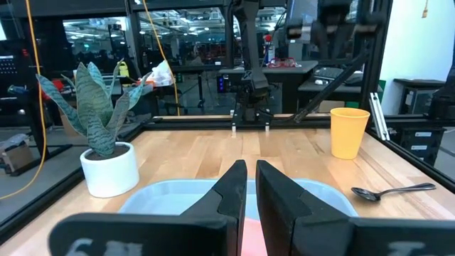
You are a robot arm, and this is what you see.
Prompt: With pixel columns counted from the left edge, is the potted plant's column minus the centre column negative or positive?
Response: negative

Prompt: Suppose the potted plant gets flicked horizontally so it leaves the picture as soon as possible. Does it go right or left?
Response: left

